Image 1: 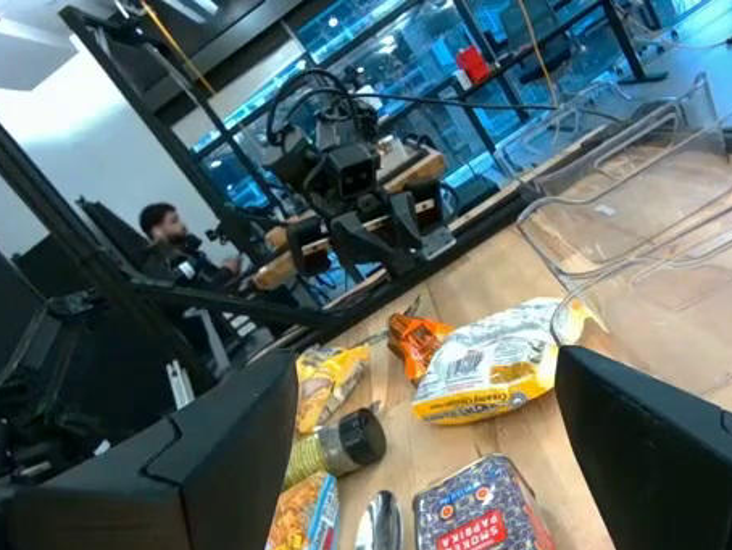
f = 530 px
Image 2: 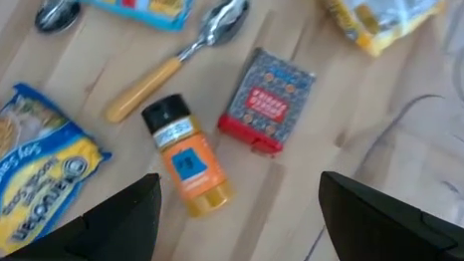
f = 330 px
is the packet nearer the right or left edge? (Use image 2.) left
